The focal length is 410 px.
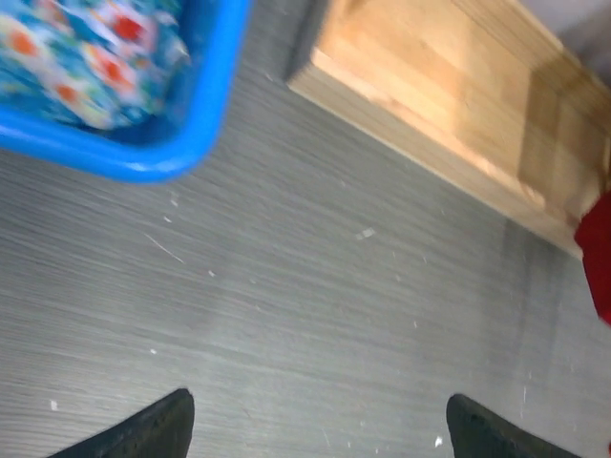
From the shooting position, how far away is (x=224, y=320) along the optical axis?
1.170ft

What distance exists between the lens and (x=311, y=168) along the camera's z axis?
1.234 feet

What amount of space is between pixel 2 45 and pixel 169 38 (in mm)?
98

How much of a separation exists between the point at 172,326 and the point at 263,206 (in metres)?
0.124

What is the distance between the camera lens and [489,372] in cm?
52.8

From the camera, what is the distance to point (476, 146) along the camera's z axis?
0.458m

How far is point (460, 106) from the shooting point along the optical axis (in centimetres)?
44.1

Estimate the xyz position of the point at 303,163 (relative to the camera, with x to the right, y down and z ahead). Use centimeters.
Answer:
(-0.2, -5.8, 37.2)

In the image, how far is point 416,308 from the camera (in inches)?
17.94

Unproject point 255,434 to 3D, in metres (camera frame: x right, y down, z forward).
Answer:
(-0.046, 0.192, 0.384)

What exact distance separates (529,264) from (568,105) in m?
0.219

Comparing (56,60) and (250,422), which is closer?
(56,60)

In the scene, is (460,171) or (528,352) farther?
(528,352)

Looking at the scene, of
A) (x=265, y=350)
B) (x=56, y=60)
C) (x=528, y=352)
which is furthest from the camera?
(x=528, y=352)

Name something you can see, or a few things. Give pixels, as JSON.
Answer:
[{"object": "blue bin", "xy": [160, 157]}]

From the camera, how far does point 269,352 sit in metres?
0.380

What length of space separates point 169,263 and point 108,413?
4.91 inches

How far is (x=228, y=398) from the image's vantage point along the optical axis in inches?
14.43
